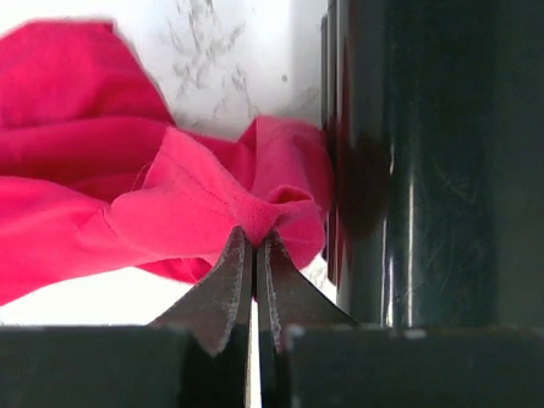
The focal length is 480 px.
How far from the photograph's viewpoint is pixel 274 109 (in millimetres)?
405

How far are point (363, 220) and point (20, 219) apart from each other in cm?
27.4

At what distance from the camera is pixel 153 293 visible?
1.415 feet

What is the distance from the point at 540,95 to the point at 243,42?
0.816 ft

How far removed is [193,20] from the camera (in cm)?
39.7

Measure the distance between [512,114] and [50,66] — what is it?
1.150 feet

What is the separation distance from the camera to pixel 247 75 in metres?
0.402

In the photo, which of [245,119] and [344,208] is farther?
[245,119]

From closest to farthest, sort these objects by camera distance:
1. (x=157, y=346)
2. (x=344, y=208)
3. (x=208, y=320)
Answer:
1. (x=157, y=346)
2. (x=208, y=320)
3. (x=344, y=208)

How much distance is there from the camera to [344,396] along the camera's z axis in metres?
0.032

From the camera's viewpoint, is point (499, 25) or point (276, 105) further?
point (276, 105)

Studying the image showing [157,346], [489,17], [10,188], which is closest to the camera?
[157,346]

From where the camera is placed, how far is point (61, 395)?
32mm

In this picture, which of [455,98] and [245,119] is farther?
[245,119]

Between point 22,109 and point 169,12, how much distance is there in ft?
0.491

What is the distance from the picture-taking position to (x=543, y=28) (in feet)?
0.705

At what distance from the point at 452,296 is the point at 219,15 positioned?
0.292 m

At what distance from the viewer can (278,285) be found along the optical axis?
0.099 m

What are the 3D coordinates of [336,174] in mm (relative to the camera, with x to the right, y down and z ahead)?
(37, -17, 276)

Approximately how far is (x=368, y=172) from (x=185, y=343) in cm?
21.2

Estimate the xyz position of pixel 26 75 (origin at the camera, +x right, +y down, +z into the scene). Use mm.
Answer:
(-208, -109, 391)

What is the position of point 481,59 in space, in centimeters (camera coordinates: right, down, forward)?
(9.7, -6.7, 21.8)

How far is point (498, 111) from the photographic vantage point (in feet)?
0.726
